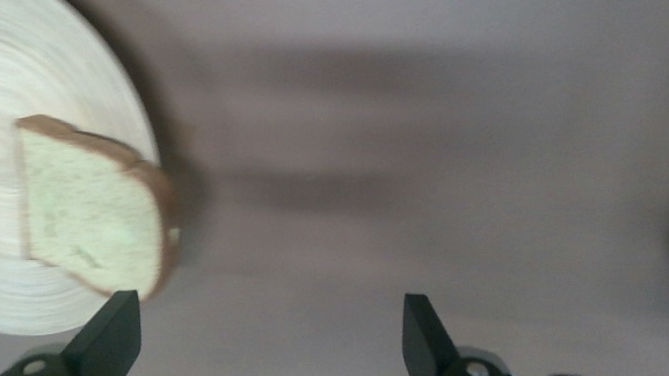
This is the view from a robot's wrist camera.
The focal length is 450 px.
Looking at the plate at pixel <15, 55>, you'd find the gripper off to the right in this shot.
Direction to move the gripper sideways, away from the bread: right.
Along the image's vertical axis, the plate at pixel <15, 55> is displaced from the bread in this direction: up.
